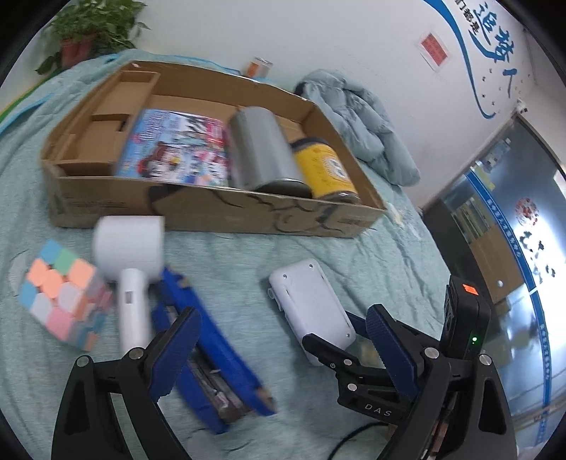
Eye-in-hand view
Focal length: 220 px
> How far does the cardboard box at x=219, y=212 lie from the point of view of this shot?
20.5 cm
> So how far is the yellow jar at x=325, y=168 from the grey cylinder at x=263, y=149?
8.5 cm
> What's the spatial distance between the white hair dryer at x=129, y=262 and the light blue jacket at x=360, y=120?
68.4 cm
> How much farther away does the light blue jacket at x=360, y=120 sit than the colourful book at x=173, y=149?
34.3 cm
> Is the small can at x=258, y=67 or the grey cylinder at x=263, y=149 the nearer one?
the grey cylinder
